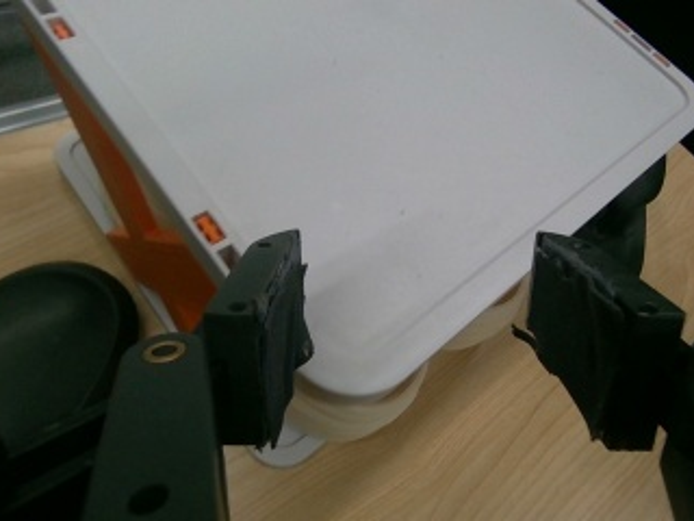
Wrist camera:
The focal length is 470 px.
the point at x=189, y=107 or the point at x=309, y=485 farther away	point at x=309, y=485
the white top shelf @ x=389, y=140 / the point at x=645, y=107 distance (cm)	13.1
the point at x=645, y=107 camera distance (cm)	20.5
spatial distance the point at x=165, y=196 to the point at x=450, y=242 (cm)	8.4
